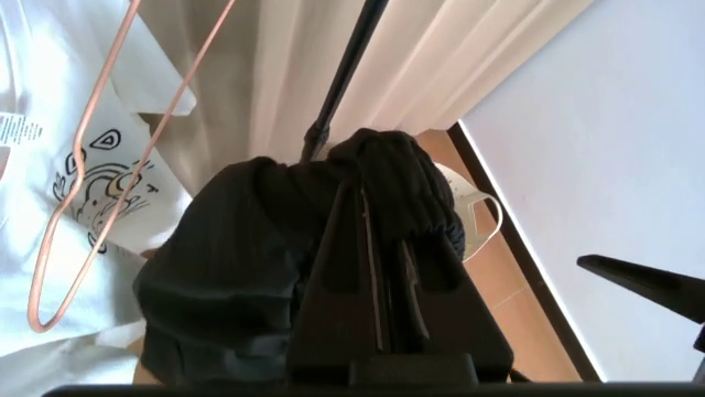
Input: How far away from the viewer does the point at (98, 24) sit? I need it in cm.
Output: Approximately 38.8 cm.
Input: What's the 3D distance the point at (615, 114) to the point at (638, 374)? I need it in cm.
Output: I get 96.0 cm.
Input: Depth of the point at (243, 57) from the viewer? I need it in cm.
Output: Roughly 63.6 cm from the viewpoint.
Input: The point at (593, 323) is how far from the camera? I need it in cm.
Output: Close to 138.7 cm.
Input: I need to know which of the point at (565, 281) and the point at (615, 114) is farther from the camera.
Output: That would be the point at (565, 281).
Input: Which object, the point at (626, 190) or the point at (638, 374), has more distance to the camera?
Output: Probably the point at (638, 374).
